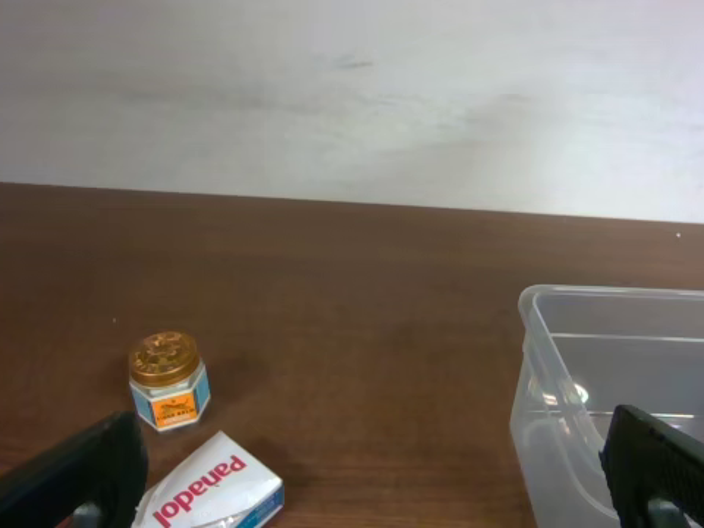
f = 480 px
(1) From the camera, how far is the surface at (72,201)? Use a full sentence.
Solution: Seen from the camera, the surface at (72,201) lies at a depth of 23.4in.
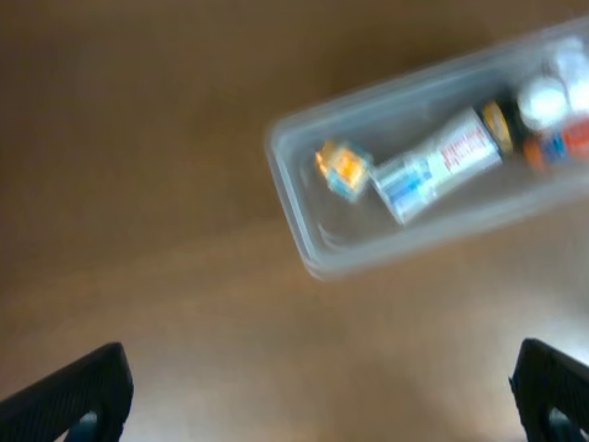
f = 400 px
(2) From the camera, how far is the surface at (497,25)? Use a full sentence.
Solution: Seen from the camera, the surface at (497,25) lies at a depth of 16.7in.
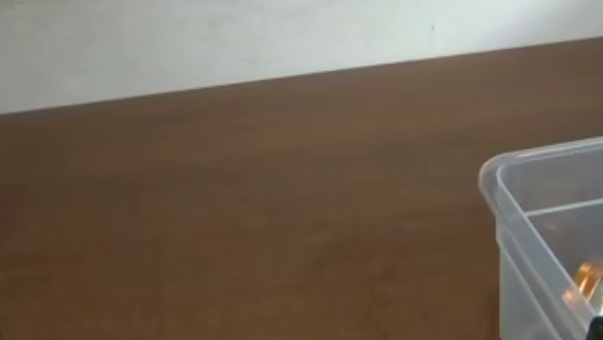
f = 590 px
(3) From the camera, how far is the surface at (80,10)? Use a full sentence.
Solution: Seen from the camera, the surface at (80,10) lies at a depth of 23.0in.
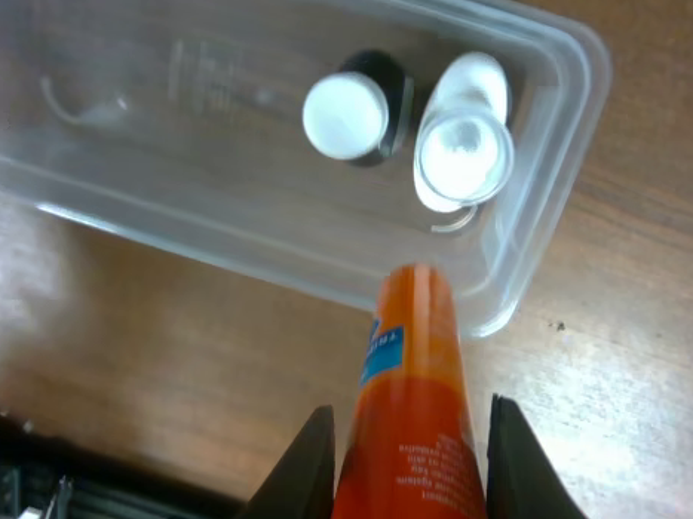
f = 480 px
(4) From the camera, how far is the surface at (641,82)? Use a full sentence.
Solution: Seen from the camera, the surface at (641,82) lies at a depth of 9.8in.
